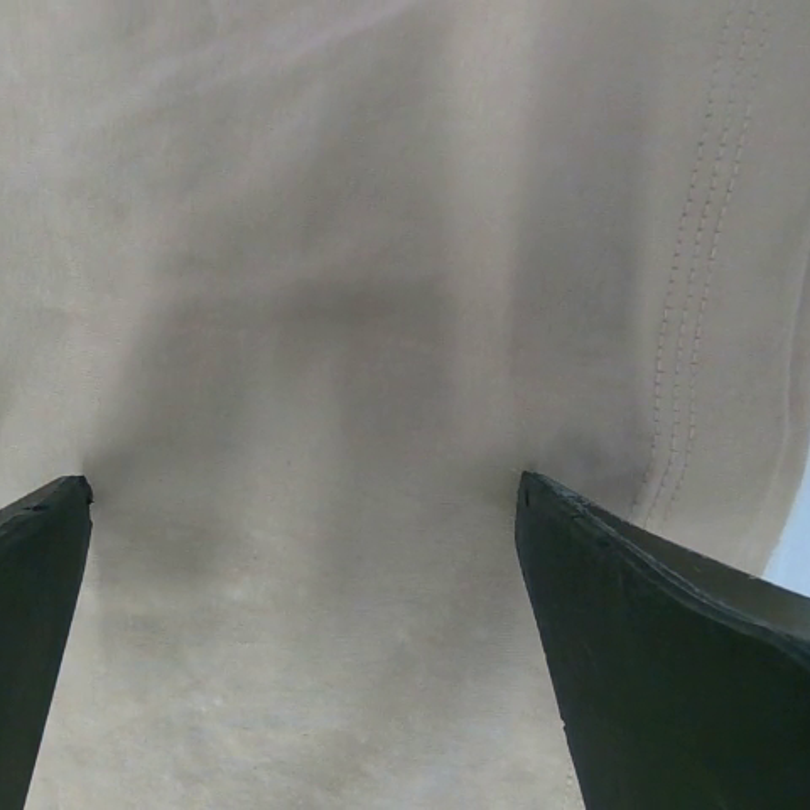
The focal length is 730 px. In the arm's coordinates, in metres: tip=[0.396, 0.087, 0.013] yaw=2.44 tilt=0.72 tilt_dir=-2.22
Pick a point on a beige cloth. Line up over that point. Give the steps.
Beige cloth: at (282, 260)
Spot straight below the gripper: (301, 491)
Gap right in the image ≈ -0.004 m
Gap up in the image ≈ 0.046 m
Image right, in the arm's axes = (cos(yaw), sin(yaw)) = (cos(2.44), sin(2.44)) = (-0.764, 0.645)
Image up, in the arm's axes = (-sin(yaw), cos(yaw)) = (-0.645, -0.764)
Move = gap right × image right + gap up × image up = -0.004 × (-0.764, 0.645) + 0.046 × (-0.645, -0.764) = (-0.027, -0.038) m
Target = tip + move = (0.396, 0.087) + (-0.027, -0.038) = (0.369, 0.049) m
Length of the move = √((-0.027)² + (-0.038)²) = 0.047 m
Lined up already (within 0.02 m)? 0.047 ≥ 0.02, so no
